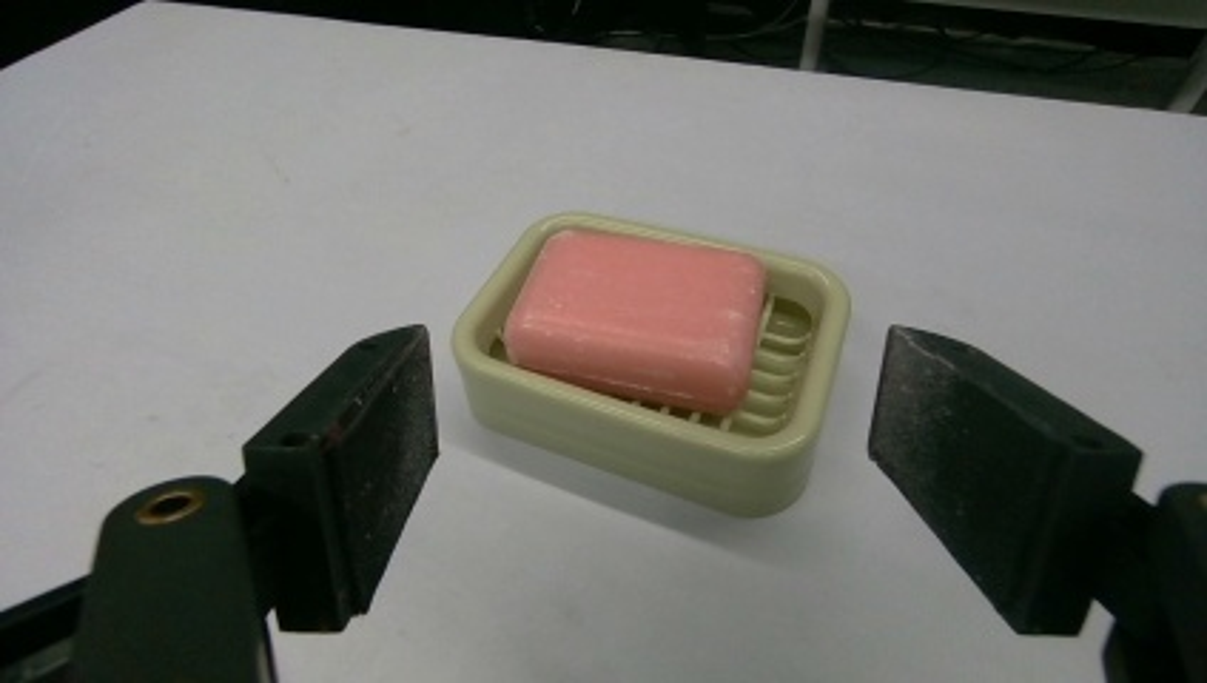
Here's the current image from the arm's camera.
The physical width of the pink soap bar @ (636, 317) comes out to 0.05 m.
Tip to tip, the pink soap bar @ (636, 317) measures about 0.07 m.
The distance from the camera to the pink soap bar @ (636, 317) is 0.19 m.
